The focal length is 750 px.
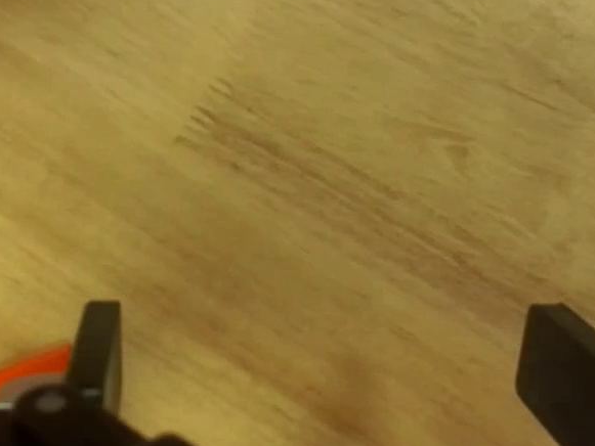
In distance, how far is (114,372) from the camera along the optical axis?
133 millimetres

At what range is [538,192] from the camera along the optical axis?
229 millimetres

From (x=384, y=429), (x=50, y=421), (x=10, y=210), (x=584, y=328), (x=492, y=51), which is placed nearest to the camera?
(x=50, y=421)

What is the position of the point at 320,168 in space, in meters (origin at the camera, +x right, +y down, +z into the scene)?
(0.006, -0.015, 0.209)

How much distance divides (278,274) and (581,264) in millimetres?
90

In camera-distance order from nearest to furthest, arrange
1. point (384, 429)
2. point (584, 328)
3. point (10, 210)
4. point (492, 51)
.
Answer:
point (584, 328) < point (10, 210) < point (384, 429) < point (492, 51)

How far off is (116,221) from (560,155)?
0.428 feet

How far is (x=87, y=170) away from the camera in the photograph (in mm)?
189

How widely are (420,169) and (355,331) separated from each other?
0.049 metres

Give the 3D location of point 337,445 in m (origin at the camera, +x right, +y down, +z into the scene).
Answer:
(0.010, 0.059, 0.203)

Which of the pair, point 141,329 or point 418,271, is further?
point 418,271

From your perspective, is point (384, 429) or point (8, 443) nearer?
point (8, 443)

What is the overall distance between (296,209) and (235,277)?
1.00 inches

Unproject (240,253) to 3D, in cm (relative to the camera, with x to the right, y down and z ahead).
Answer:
(-1.5, 0.8, 20.0)

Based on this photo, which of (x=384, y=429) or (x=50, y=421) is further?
(x=384, y=429)

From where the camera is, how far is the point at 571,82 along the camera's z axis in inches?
9.32

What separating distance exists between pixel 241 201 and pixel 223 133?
19 mm

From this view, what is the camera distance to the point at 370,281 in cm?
21.0

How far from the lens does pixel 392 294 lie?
8.35 inches

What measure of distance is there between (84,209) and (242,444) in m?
0.074

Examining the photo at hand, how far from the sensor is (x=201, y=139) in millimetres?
200

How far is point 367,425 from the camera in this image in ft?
0.675

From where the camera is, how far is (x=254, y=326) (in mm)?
199
